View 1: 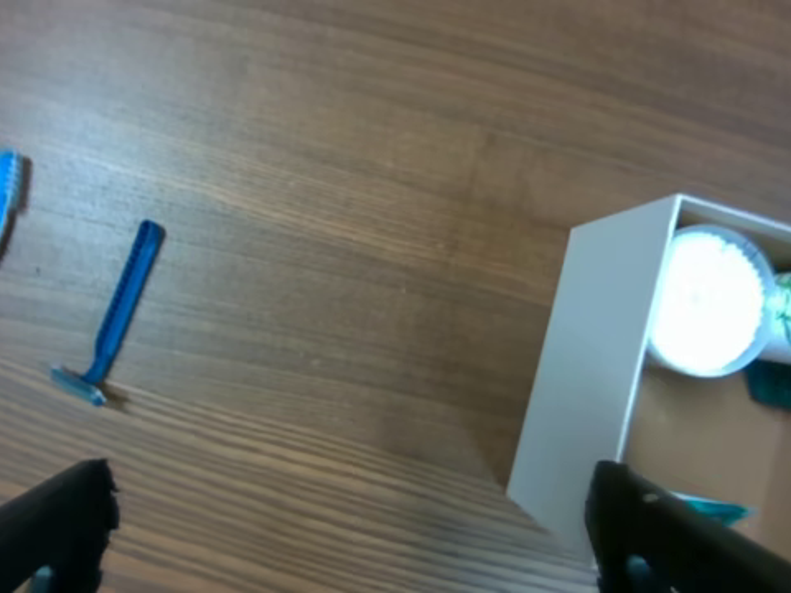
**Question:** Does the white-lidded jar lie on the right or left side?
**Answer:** right

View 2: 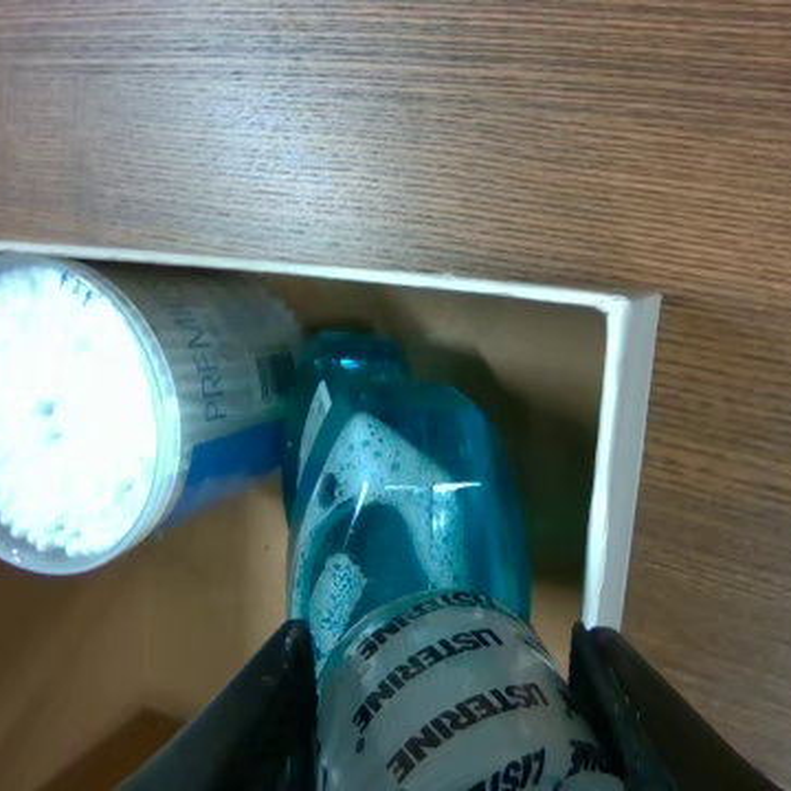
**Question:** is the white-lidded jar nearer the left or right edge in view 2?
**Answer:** left

